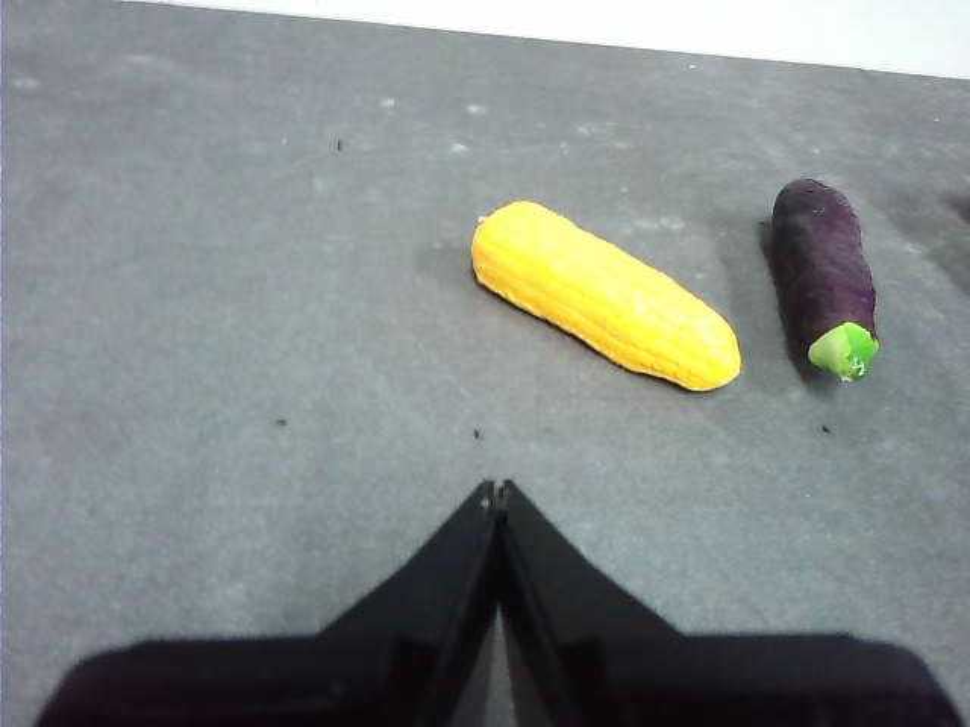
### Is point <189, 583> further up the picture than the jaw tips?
no

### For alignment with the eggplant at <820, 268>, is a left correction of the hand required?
no

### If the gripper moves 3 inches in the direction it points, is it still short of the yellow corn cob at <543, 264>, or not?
yes

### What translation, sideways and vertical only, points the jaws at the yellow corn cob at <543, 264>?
right 0.8 inches; up 0.3 inches

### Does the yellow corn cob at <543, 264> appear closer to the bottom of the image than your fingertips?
no

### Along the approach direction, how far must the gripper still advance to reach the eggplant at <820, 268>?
roughly 8.3 inches

